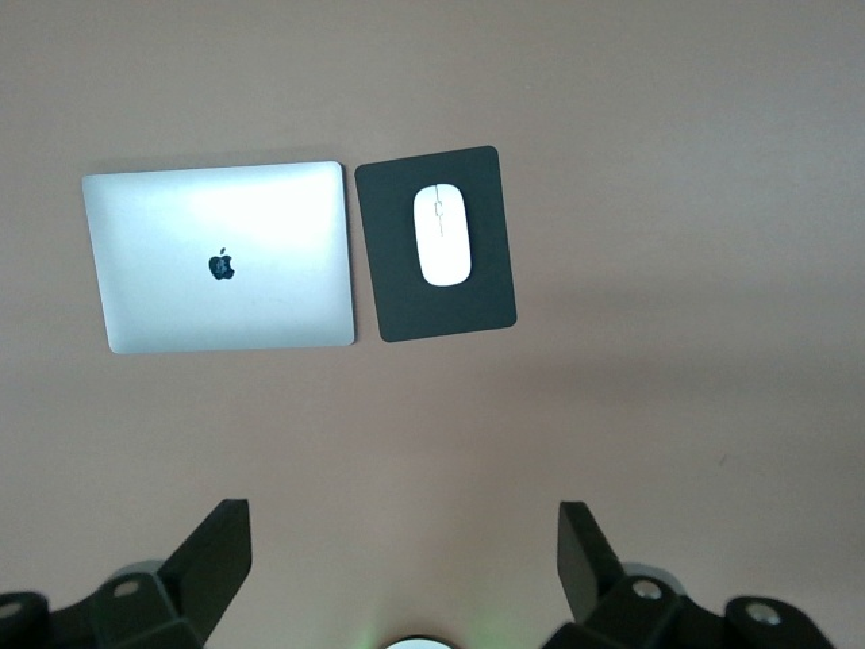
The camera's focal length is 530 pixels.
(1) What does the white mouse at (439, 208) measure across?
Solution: approximately 2 inches
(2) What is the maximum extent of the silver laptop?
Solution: approximately 12 inches
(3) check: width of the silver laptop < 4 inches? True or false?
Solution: false
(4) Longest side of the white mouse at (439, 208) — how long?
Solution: approximately 4 inches
